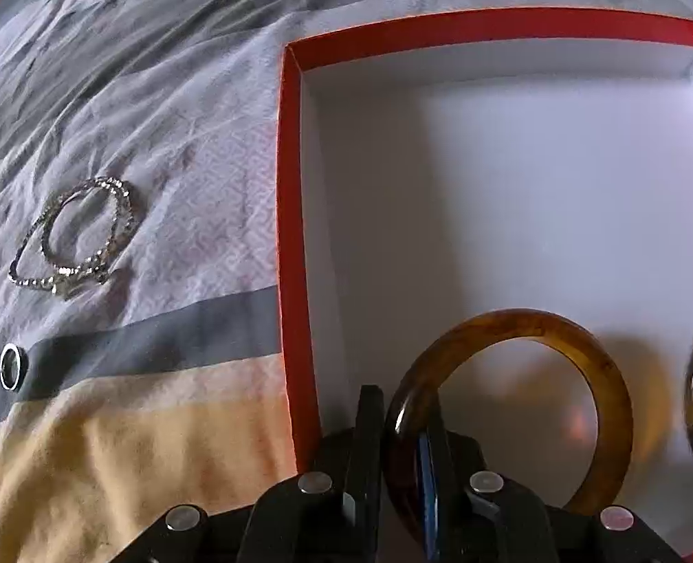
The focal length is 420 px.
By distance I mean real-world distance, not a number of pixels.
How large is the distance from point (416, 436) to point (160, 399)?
0.088 m

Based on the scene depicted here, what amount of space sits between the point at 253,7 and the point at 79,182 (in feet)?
0.527

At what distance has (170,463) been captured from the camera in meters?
0.120

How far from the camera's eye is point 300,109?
153 millimetres

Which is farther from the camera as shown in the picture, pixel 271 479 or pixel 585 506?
pixel 271 479

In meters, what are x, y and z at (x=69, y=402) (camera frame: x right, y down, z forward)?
(-0.106, 0.044, 0.131)

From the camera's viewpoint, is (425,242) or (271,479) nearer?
(271,479)

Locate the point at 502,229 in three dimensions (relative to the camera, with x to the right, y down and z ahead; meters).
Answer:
(0.054, -0.018, 0.141)

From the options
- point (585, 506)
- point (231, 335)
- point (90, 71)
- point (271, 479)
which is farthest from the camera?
point (90, 71)

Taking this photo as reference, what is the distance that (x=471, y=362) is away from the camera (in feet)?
0.402

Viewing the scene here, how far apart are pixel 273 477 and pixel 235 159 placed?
128 millimetres

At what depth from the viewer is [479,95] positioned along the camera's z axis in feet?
0.547

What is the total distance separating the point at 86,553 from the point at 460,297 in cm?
16.2

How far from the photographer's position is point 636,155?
143 millimetres

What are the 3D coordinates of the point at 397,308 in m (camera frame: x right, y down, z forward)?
(0.016, 0.009, 0.135)

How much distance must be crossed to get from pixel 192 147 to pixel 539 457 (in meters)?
0.189

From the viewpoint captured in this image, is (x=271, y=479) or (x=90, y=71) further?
(x=90, y=71)

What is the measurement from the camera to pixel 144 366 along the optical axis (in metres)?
0.138

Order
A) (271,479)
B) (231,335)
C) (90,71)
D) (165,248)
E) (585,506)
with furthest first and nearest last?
(90,71) > (165,248) > (231,335) > (271,479) > (585,506)

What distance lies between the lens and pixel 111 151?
0.196 metres

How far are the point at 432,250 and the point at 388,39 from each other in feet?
0.290

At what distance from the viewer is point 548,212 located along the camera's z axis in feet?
0.461

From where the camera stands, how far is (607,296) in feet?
0.408
